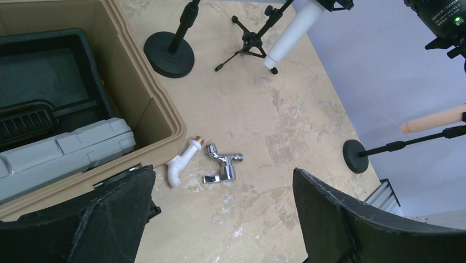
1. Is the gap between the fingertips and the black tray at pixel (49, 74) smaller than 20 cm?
No.
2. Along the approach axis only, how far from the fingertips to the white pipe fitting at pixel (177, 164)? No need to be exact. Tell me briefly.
Around 17 cm to go.
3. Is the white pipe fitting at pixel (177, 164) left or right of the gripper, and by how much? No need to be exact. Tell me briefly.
From here, 10 cm to the left.
